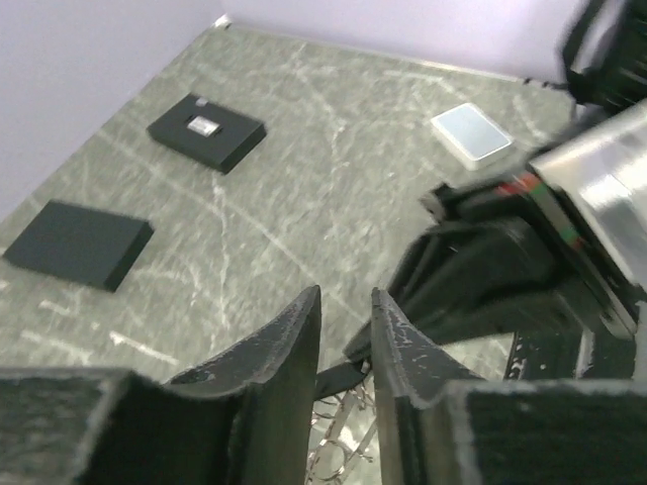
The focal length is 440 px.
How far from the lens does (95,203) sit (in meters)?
0.658

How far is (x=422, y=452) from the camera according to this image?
3.7 cm

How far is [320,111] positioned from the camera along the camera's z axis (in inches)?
27.72

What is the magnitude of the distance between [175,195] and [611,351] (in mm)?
582

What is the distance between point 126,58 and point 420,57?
51.0 cm

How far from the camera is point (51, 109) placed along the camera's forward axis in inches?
26.82

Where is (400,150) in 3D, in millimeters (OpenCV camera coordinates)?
(114, -135, 632)

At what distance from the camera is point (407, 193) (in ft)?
1.917

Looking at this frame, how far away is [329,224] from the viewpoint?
57.4 centimetres

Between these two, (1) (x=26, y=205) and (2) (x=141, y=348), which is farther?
(1) (x=26, y=205)

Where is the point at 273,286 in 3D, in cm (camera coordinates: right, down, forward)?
(-5.9, 5.3, 53.4)

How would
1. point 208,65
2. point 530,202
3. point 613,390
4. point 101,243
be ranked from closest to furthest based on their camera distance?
1. point 613,390
2. point 530,202
3. point 101,243
4. point 208,65

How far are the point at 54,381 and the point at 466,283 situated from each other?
16.5 cm

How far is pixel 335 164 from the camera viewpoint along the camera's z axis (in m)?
0.634

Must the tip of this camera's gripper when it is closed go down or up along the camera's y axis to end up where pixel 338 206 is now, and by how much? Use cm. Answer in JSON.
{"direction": "up", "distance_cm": 6.6}

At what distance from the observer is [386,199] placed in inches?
22.98

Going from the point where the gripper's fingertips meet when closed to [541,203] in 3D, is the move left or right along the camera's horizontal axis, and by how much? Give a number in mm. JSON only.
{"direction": "right", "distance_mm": 72}

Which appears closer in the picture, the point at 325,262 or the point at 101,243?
the point at 325,262

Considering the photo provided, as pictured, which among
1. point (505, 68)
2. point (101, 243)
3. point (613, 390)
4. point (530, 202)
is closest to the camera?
point (613, 390)

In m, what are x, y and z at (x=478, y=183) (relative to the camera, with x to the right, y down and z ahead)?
(0.073, -0.028, 0.200)

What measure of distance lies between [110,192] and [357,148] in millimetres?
367

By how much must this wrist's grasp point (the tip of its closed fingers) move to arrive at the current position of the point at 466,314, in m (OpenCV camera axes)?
(0.057, 0.015, 0.044)

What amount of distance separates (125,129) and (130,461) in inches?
31.55

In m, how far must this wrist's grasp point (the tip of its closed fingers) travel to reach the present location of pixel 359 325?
0.349

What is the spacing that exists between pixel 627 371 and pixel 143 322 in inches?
20.99

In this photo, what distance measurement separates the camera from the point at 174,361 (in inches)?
19.66

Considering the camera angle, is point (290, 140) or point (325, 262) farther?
point (290, 140)
